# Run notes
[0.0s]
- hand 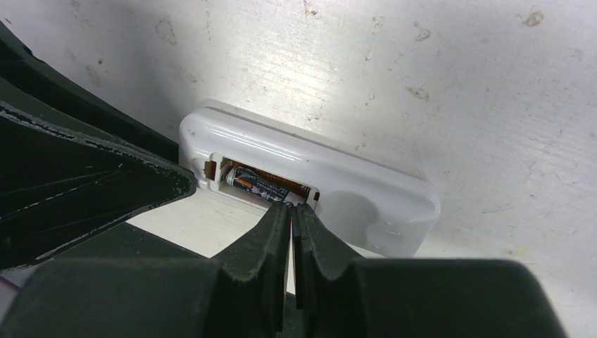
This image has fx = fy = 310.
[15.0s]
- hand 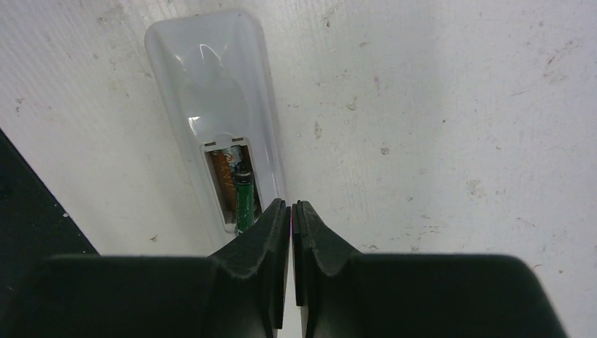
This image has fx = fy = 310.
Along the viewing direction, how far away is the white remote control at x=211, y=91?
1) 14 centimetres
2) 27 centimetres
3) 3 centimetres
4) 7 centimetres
1)
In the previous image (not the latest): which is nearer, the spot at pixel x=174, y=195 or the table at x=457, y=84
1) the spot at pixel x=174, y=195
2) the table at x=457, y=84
2)
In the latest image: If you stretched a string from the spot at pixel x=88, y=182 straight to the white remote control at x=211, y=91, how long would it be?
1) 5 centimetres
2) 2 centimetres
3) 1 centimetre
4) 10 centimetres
4)
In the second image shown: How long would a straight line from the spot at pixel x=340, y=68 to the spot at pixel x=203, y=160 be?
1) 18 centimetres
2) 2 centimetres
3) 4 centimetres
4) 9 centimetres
4)
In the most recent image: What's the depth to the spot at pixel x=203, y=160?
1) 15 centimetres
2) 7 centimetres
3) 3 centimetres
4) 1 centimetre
1)
